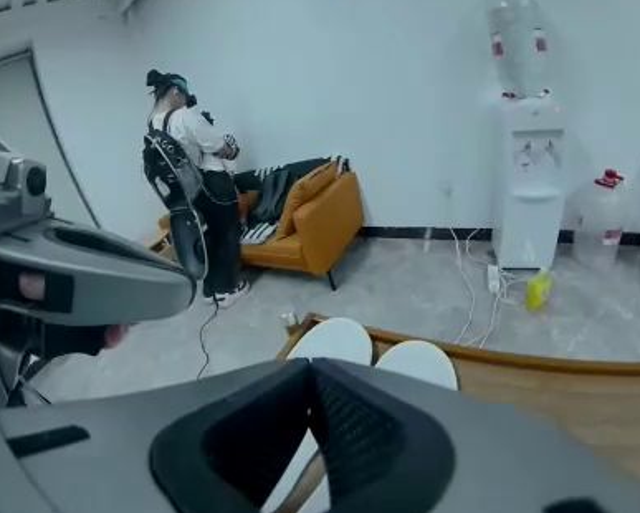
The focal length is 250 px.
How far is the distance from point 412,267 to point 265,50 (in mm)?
1748

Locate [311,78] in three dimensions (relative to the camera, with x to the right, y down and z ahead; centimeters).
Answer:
(-4.6, -113.7, 136.7)

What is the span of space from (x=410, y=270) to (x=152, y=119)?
1.778m

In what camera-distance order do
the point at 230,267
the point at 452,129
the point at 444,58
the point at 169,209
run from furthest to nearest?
the point at 230,267, the point at 169,209, the point at 452,129, the point at 444,58

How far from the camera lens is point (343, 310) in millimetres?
1331

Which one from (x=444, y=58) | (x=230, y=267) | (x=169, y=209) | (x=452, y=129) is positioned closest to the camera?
(x=444, y=58)

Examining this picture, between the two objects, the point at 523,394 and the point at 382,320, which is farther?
the point at 382,320

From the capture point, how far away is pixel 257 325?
1403mm

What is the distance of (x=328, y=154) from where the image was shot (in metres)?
1.658

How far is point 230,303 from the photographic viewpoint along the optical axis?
5.235 ft

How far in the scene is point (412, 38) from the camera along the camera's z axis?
0.988 m

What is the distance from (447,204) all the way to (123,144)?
2839 mm

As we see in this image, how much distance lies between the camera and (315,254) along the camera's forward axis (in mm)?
1329

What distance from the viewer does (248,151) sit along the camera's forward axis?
6.397 ft

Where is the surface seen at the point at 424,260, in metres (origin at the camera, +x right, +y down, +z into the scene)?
(0.648, 0.030, 1.488)

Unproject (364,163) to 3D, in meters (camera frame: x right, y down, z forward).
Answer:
(0.301, -0.620, 1.572)

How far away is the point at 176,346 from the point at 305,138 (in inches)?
64.94

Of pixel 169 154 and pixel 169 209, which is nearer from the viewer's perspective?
pixel 169 154

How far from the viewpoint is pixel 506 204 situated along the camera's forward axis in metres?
1.019

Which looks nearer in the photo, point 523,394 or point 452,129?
point 523,394

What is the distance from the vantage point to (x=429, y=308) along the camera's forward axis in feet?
3.874

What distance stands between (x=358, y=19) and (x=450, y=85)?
24.91 inches

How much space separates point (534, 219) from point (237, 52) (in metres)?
2.169
